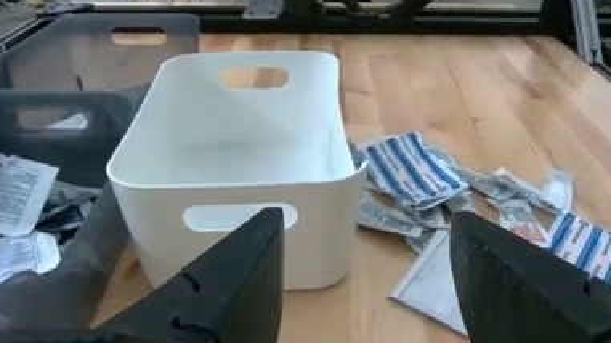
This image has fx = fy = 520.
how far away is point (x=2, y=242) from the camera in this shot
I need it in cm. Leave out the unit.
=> 29.2
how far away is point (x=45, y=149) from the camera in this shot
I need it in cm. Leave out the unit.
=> 37.7
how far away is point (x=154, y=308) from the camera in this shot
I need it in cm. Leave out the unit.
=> 6.7
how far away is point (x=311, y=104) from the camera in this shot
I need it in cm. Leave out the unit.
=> 43.8
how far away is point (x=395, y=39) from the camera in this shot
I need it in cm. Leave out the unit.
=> 70.5
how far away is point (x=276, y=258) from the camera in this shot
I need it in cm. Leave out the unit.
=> 9.4
